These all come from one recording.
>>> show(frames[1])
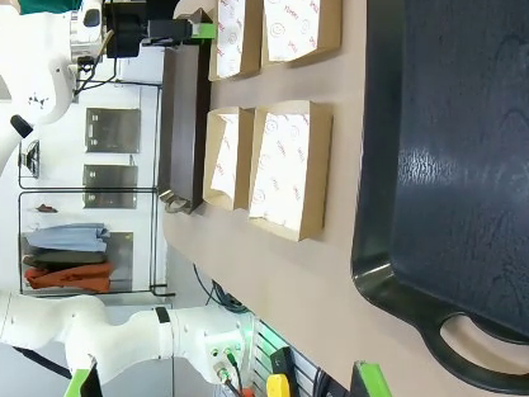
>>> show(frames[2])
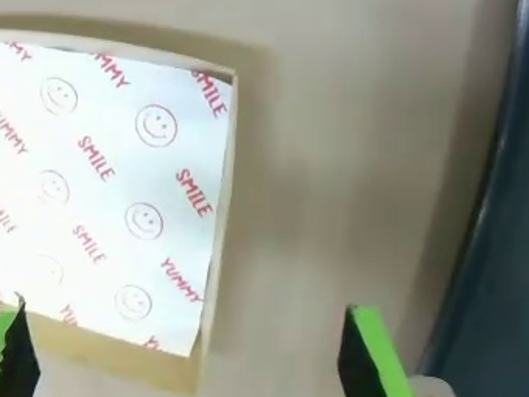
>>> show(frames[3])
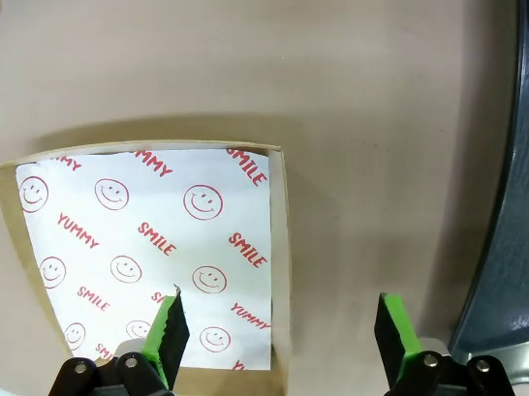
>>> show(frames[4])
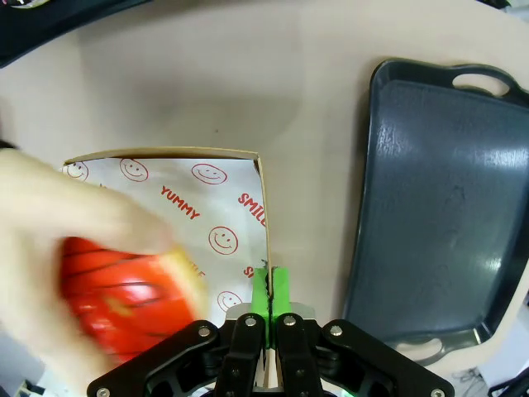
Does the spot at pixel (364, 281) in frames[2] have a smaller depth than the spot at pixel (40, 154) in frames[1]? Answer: Yes.
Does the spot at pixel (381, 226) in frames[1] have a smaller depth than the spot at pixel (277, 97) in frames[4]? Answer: No.
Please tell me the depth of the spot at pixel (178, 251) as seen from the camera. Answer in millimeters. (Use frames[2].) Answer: 233 millimetres.
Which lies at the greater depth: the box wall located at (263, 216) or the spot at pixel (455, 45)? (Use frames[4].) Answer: The spot at pixel (455, 45).
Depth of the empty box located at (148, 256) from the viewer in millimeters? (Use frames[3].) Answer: 164 millimetres.
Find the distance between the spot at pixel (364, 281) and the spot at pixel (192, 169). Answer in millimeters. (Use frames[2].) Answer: 82 millimetres.
